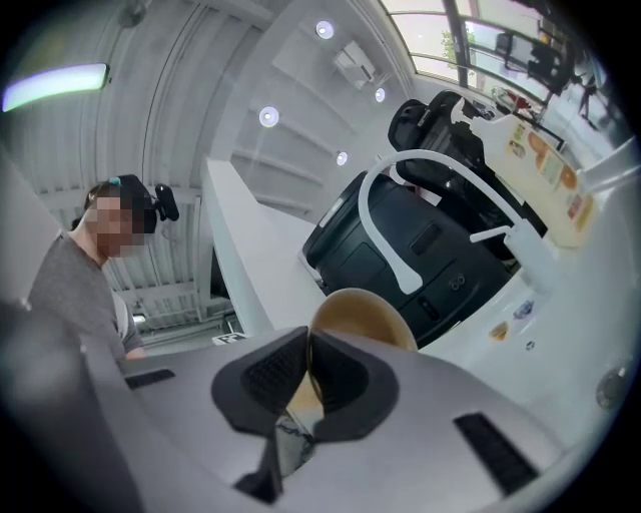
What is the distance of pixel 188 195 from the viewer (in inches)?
51.25

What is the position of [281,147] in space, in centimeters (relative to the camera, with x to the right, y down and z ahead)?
(-85.1, -295.8, 357.8)

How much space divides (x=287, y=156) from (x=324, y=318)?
15.773 ft

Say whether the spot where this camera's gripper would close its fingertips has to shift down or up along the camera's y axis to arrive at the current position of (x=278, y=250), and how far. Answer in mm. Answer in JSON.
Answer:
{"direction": "up", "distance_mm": 73}

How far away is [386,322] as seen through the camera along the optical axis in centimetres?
13.6

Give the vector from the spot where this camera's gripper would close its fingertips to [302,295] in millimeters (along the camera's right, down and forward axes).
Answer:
(-27, 78, 388)

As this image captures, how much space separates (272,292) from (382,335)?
364 mm

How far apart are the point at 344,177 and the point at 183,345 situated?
7.177 m

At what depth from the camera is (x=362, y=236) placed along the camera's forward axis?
0.529 m

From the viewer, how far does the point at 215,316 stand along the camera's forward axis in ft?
10.628

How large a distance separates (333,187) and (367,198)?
5.936m

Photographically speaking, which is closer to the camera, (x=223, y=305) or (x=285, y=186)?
(x=223, y=305)

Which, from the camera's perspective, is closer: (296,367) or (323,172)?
(296,367)

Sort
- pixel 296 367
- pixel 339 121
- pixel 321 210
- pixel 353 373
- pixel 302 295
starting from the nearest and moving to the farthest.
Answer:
1. pixel 353 373
2. pixel 296 367
3. pixel 302 295
4. pixel 339 121
5. pixel 321 210

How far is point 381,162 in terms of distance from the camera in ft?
0.715

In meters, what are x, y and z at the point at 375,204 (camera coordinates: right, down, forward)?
(0.225, -0.185, 0.511)

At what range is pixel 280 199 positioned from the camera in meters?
4.856

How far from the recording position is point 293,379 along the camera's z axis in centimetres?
9.0

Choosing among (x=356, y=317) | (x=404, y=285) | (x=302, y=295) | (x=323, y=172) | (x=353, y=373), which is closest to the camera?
(x=353, y=373)

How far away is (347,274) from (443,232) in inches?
14.01

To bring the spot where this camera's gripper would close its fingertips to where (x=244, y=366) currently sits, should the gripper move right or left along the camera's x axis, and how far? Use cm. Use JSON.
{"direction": "left", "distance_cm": 2.3}

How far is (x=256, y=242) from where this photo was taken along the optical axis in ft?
1.889

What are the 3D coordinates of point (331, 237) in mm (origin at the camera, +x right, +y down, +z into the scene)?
(71, -71, 595)

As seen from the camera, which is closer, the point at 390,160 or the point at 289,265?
the point at 390,160

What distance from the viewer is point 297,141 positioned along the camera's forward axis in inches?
144.87

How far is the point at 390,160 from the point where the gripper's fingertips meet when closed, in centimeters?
27.3

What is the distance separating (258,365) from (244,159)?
4.401m
